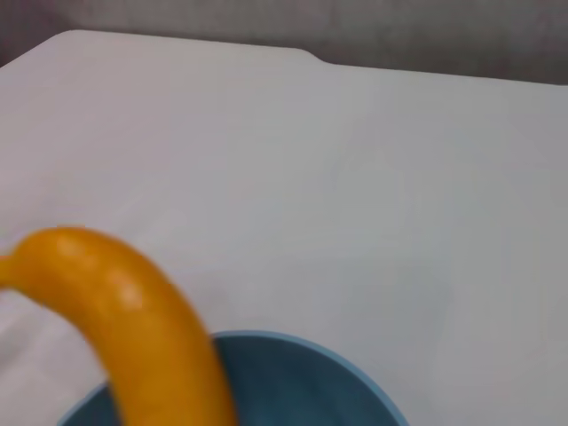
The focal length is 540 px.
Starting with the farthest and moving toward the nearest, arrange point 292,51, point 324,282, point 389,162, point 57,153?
point 292,51 > point 57,153 > point 389,162 > point 324,282

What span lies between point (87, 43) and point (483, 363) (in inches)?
25.35

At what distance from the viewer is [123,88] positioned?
597mm

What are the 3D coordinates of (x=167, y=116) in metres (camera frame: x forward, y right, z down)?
(0.533, -0.121, -0.096)

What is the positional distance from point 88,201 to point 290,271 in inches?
7.81

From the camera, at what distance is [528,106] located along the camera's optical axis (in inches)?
17.29

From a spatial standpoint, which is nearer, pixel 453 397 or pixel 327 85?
pixel 453 397

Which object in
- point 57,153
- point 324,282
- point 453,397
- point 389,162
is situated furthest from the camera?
point 57,153

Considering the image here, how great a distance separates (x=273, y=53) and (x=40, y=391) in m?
0.423

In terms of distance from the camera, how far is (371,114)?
47.2 centimetres

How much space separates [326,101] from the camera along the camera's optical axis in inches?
19.82

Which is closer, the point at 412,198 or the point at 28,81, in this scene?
the point at 412,198

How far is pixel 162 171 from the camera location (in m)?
0.459

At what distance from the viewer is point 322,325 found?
1.005 feet

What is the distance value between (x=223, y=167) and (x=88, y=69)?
30.5 cm

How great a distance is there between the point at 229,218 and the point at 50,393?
16.1 centimetres

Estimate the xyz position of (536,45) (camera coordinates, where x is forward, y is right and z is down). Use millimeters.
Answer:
(477, 217, -148)

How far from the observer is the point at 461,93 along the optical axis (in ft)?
1.549

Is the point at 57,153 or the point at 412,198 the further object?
the point at 57,153

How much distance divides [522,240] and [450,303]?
0.067 metres

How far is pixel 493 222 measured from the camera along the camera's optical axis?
34.7 centimetres

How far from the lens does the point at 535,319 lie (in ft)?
0.940

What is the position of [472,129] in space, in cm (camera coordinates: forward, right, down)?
(42.9, 14.5, -6.8)
